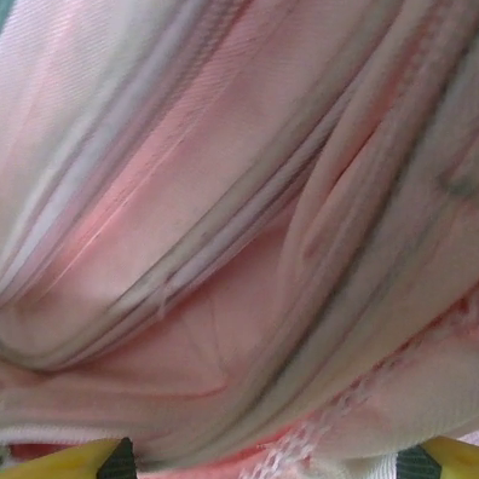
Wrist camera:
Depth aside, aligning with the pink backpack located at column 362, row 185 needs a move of 2 cm to the right and 5 cm up.
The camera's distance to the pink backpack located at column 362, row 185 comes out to 9 cm.
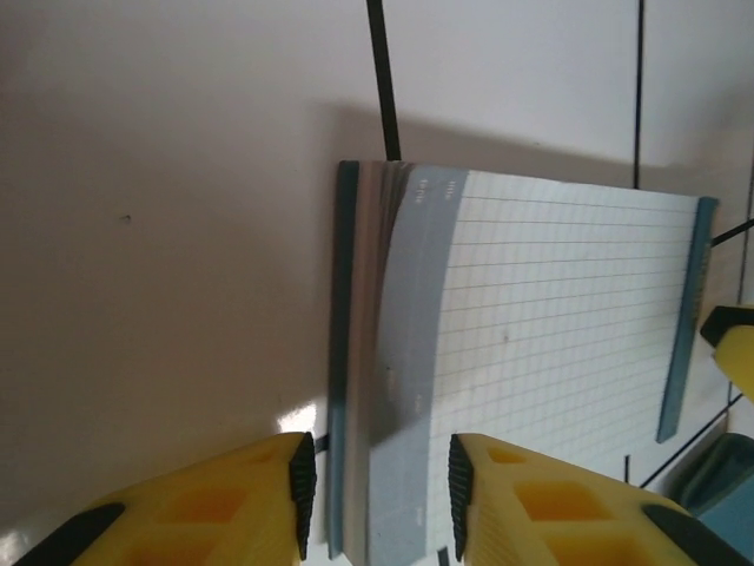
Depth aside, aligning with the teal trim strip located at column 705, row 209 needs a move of 11 cm to the right and 2 cm up.
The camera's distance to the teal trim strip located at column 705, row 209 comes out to 16 cm.
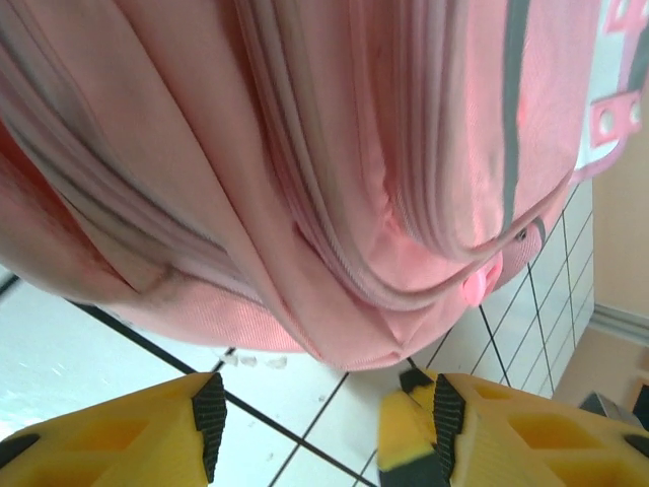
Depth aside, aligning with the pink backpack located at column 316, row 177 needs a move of 0 cm to the left and 4 cm up.
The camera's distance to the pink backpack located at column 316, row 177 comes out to 11 cm.
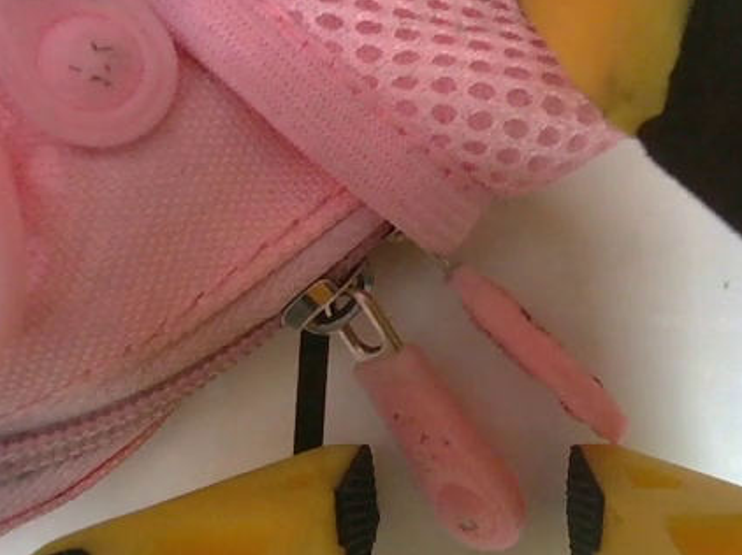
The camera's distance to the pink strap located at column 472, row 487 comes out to 9 cm.
